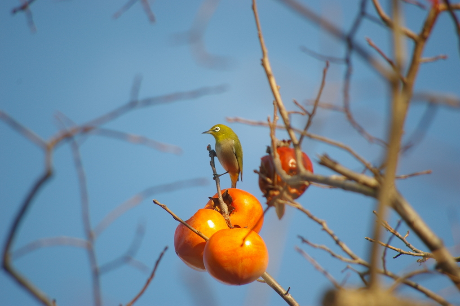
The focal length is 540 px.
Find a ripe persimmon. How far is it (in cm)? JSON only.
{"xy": [276, 178], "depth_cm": 59.0}
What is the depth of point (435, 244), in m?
0.380
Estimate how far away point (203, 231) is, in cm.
58.5
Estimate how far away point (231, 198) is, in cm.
65.4
